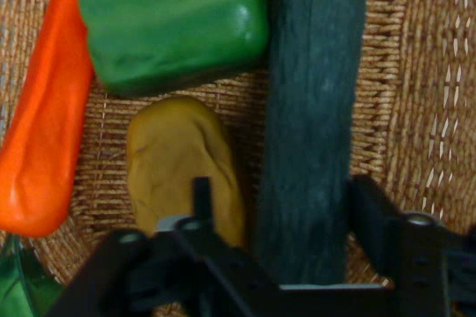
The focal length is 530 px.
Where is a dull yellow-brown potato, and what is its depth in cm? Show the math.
Location: (177, 137)
Endpoints: (128, 172), (236, 172)
Apparent size = 236 − 128 = 108 px
Real size ≈ 4.6 cm
Distance = focal length × real size / apparent size = 530 × 4.6 / 108 = 22.6 cm
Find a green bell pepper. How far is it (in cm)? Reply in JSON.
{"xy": [173, 1], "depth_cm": 20.5}
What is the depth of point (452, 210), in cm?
21.5
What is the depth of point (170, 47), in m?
0.207
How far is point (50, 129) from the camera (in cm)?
24.6
